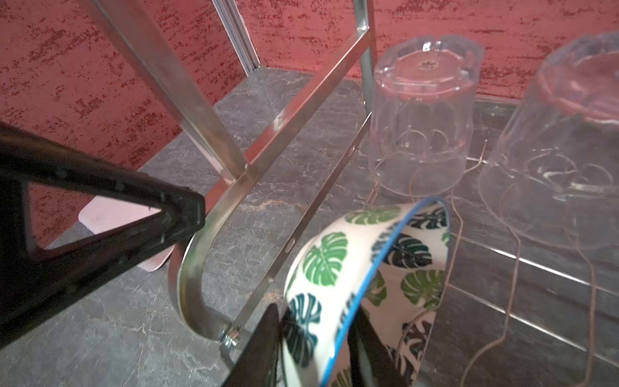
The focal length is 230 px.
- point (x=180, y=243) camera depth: 111 millimeters
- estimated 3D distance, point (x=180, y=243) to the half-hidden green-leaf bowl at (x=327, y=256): 74 millimeters
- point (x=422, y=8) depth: 304 millimeters
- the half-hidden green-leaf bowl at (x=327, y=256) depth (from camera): 83 millimeters
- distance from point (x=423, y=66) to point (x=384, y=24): 260 millimeters
